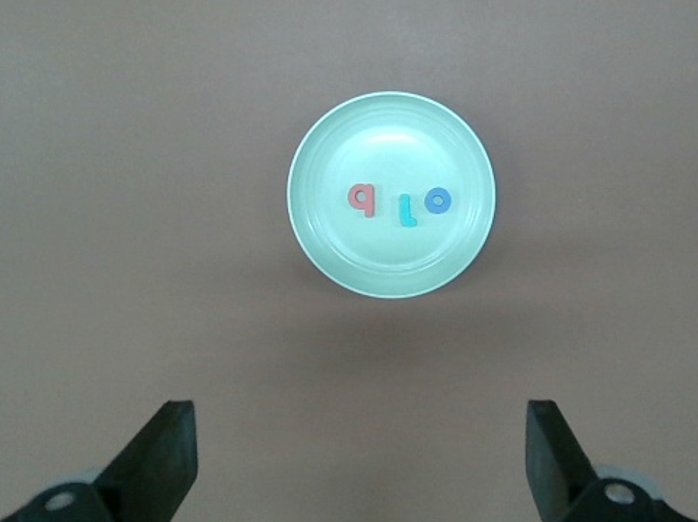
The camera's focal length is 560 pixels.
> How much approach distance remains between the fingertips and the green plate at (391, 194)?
39.0 centimetres or so.
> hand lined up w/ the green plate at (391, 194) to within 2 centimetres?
no
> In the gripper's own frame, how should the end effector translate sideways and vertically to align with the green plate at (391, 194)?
It's 0.3 centimetres right and 3.5 centimetres up.
